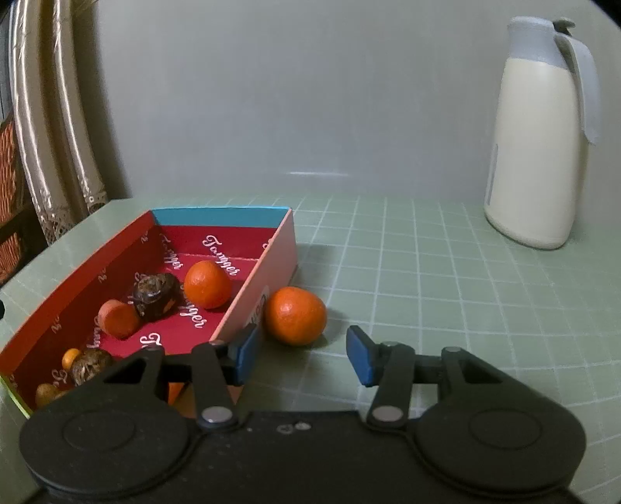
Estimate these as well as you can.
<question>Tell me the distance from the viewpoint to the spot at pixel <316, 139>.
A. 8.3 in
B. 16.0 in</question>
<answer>B</answer>
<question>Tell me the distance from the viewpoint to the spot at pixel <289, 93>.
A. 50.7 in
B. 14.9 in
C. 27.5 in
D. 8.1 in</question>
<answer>B</answer>
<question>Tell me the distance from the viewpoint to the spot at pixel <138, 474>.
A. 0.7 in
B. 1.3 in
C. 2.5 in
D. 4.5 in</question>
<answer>B</answer>
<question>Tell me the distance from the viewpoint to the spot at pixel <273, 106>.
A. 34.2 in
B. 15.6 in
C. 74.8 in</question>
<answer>B</answer>
